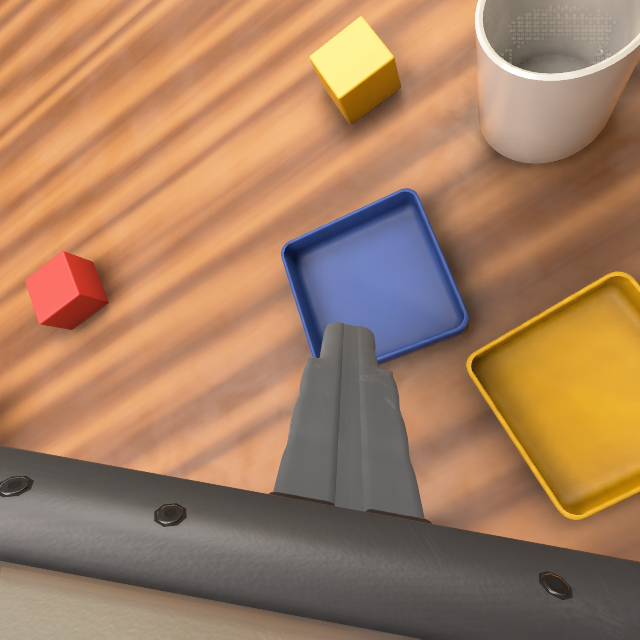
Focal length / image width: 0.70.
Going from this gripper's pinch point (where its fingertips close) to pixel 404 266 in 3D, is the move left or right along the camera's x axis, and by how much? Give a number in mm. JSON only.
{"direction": "right", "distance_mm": 51}

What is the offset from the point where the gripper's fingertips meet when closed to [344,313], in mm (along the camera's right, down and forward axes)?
(7, -18, 138)

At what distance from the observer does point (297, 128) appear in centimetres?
39.0

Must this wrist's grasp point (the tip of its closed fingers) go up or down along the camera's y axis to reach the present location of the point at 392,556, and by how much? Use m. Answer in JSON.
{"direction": "down", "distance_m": 0.022}

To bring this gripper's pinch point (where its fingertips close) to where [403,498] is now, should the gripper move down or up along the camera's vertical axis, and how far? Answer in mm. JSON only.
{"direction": "down", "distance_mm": 25}

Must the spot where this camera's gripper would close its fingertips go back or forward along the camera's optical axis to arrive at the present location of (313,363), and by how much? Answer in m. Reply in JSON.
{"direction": "back", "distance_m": 0.052}

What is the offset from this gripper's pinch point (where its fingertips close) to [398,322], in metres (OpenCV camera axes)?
(0.045, -0.011, 0.123)

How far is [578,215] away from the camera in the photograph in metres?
0.306

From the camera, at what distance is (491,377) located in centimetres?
30.4

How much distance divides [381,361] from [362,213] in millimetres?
110

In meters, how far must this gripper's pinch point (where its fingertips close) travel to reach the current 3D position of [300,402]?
0.081

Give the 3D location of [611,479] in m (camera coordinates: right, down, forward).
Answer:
(0.175, 0.096, 0.272)

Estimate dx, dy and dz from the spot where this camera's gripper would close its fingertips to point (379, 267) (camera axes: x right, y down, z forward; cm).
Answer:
(3.3, -5.3, 13.5)

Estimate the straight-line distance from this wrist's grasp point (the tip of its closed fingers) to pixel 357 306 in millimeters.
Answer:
138

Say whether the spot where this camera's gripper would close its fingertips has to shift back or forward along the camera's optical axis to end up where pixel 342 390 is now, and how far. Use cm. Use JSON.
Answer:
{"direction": "back", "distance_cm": 6.7}

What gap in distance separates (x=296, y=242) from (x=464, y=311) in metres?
0.134

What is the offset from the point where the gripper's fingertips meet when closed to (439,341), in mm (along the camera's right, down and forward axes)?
(70, 1, 102)

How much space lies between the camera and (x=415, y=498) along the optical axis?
3.83 inches

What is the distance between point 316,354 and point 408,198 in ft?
0.435

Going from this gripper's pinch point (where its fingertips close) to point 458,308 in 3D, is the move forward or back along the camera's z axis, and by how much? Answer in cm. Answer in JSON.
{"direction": "forward", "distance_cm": 10.8}
